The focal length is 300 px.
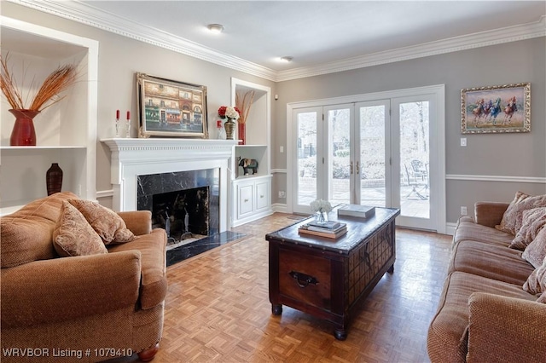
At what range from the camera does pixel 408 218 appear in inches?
179

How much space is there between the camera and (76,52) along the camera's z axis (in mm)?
3057

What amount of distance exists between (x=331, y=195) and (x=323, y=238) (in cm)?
320

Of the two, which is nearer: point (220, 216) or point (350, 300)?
point (350, 300)

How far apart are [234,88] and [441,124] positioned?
3.06 m

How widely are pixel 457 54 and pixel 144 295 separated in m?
4.63

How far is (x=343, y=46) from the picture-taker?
4242mm

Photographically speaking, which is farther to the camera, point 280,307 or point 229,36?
point 229,36

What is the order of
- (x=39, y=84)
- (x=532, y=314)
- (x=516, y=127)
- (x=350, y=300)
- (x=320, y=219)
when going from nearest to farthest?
(x=532, y=314) < (x=350, y=300) < (x=320, y=219) < (x=39, y=84) < (x=516, y=127)

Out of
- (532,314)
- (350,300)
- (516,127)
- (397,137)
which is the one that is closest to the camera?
(532,314)

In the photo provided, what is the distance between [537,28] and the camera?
11.7 feet

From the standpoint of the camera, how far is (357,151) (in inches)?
192

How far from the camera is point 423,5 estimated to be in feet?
10.0

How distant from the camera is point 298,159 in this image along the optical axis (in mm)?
5566

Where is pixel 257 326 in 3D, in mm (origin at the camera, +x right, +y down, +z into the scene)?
(-106, 976, 2041)

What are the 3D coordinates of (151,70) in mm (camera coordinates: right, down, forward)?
(-1439, -1318, 3602)

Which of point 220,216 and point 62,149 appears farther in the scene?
point 220,216

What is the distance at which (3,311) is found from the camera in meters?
1.37

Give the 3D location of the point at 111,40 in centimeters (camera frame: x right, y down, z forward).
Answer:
(-170, -149, 320)

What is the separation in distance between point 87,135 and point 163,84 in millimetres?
1090

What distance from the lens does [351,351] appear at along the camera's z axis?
5.83 feet

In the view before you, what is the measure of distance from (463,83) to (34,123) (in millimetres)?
5099

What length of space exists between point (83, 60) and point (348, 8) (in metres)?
2.72
